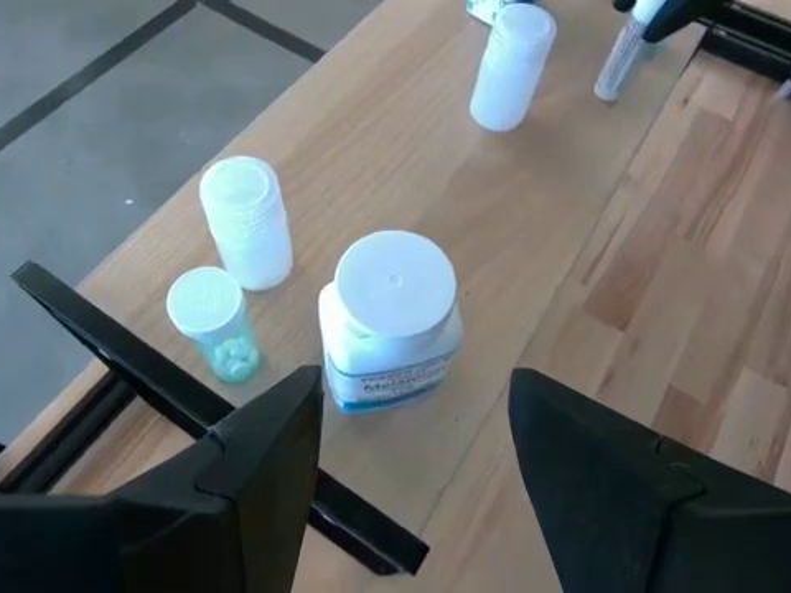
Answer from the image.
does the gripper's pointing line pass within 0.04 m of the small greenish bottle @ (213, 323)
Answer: no
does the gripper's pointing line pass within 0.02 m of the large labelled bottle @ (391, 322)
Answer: yes
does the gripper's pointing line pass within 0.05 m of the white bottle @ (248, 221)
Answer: no
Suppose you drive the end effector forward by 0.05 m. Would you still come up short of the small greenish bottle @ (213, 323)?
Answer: yes
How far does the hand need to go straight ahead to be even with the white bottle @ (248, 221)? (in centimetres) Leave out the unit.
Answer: 11.6
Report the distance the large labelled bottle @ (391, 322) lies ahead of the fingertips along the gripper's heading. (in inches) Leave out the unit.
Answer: 2.3
